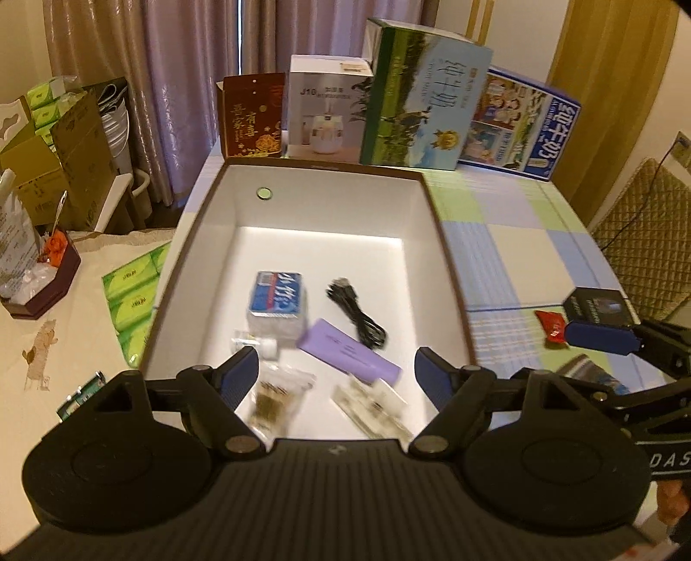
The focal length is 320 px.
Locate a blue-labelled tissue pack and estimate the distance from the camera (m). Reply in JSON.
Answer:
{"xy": [277, 302], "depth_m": 0.313}

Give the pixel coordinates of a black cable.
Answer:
(356, 317)

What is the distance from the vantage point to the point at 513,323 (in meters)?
0.388

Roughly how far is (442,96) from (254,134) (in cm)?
33.3

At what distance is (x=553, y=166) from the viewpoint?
0.619 metres

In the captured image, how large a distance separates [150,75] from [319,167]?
1.305 meters

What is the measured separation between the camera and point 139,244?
75.3 centimetres

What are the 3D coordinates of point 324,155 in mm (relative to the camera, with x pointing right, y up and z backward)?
(-25, 215, -557)

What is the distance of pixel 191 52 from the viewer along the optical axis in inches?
41.59

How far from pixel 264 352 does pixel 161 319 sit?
11.8 cm

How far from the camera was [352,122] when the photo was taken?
1.674 feet

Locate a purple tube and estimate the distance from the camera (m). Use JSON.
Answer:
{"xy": [350, 356], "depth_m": 0.316}

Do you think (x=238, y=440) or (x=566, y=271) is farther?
(x=566, y=271)

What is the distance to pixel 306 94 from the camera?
18.13 inches

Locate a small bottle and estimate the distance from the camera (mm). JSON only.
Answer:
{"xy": [267, 349], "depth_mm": 311}

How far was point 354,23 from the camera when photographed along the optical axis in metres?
1.037

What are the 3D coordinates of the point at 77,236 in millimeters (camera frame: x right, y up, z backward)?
(-810, 118, -758)

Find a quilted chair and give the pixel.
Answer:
[648, 225]

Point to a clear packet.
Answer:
(372, 406)

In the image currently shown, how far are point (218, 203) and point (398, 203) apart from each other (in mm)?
226

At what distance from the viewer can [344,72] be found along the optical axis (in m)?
0.440

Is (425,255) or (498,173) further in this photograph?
(498,173)

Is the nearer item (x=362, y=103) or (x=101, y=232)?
(x=362, y=103)
